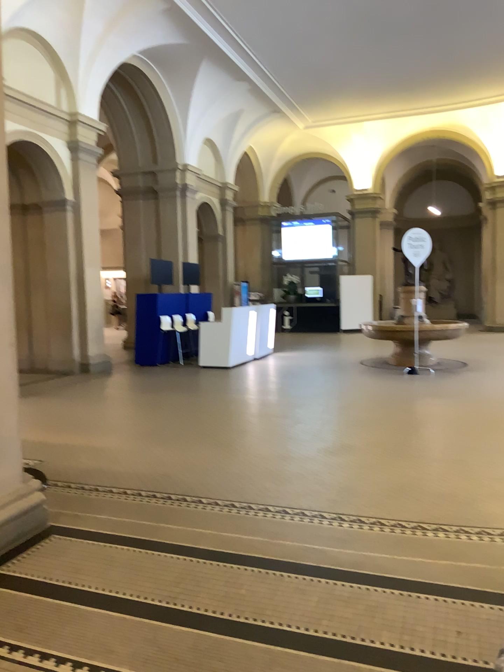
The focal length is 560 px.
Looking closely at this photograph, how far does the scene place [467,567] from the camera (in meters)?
2.87

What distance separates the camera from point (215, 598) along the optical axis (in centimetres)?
265

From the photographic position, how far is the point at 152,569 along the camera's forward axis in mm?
2941

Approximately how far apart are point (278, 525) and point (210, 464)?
121cm

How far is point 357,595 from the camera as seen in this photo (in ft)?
8.71

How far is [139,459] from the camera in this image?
4.67 meters

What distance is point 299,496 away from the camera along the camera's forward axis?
13.0ft

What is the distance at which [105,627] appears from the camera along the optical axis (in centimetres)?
243

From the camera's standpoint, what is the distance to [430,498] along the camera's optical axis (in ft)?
12.5

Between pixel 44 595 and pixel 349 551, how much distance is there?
5.24 feet

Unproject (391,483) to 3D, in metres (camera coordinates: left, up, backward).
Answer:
(-1.03, -1.14, -4.12)

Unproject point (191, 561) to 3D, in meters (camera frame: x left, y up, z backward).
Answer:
(0.32, -1.26, -3.03)

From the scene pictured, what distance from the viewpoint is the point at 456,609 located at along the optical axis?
2.51 metres

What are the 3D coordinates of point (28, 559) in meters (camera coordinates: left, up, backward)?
(1.22, -1.27, -3.08)

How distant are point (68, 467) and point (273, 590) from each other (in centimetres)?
238
